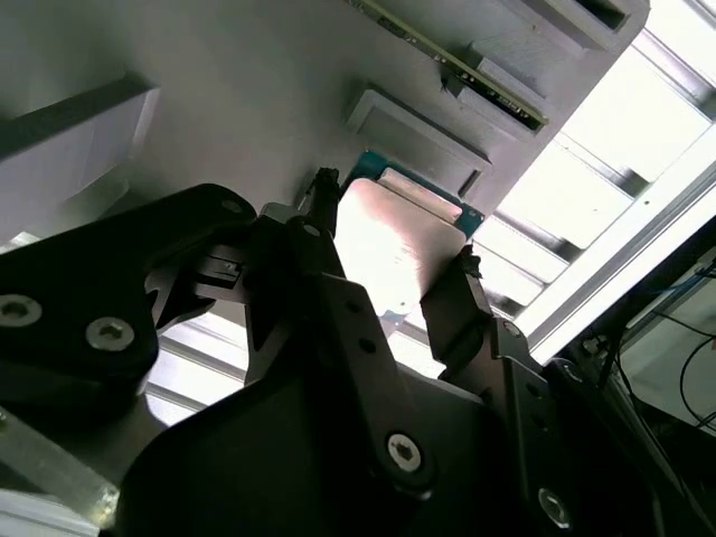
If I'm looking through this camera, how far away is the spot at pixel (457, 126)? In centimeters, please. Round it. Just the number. 17
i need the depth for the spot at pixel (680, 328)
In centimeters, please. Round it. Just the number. 114
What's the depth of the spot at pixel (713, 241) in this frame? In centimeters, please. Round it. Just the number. 90
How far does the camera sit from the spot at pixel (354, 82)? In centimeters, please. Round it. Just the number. 17
